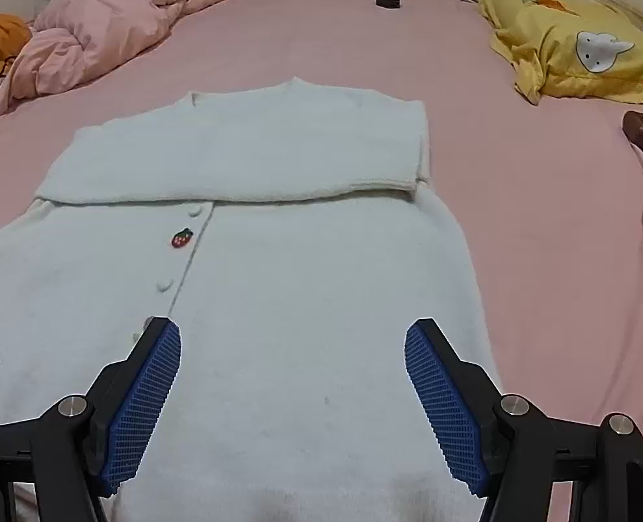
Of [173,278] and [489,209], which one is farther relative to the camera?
[489,209]

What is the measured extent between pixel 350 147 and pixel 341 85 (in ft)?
0.674

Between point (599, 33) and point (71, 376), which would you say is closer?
point (71, 376)

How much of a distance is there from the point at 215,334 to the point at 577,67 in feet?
2.096

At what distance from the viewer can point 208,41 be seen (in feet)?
2.549

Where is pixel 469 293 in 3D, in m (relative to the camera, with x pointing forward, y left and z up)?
(0.273, -0.106, -0.025)

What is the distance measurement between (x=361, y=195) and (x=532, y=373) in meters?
0.223

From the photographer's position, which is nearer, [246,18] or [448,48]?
[448,48]

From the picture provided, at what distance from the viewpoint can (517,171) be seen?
40.3 cm

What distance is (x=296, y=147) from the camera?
1.417 feet

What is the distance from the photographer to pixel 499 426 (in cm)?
7.5

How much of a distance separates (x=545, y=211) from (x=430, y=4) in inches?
34.27

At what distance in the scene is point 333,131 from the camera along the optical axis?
17.66 inches

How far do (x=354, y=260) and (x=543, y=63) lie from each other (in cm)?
48.2

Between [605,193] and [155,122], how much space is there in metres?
0.588

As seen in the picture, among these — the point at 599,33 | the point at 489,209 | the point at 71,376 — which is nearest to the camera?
the point at 71,376

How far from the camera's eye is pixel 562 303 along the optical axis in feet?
0.924

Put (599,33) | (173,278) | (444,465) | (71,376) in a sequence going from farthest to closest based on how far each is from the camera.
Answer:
(599,33) → (173,278) → (71,376) → (444,465)

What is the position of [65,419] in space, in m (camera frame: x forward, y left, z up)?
(0.067, 0.052, -0.035)

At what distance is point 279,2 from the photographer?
995 millimetres

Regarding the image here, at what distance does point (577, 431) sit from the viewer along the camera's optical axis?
0.073 meters

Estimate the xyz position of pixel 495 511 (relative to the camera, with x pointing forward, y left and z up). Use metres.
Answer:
(0.054, -0.030, -0.044)

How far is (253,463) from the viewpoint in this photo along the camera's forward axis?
0.220 m
